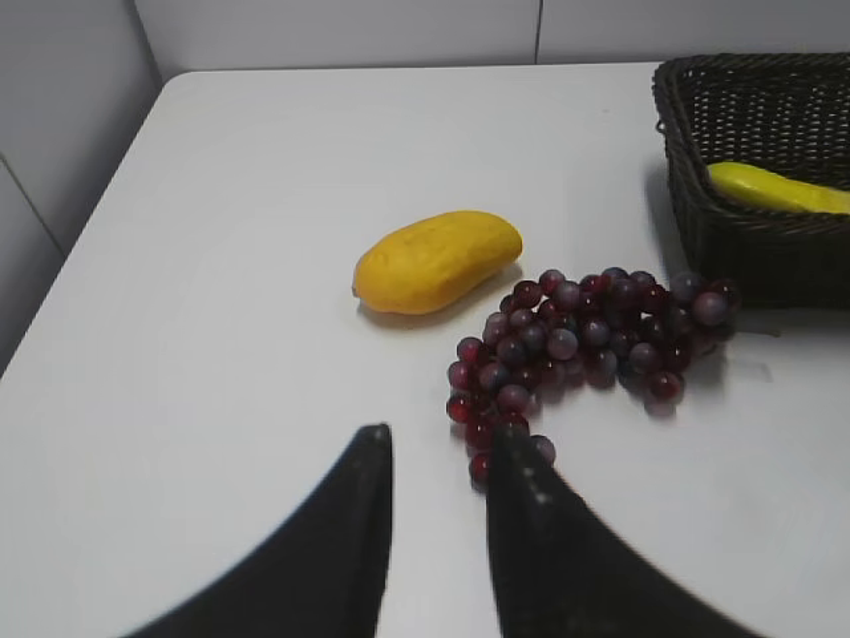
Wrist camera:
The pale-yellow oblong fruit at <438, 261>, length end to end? 11.3 centimetres
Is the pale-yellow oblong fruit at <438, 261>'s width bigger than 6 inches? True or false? False
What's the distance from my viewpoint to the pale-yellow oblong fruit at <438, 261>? 41.2 centimetres
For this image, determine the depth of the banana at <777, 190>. 46.3 centimetres
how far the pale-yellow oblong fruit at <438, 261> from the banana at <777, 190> 24.9 centimetres
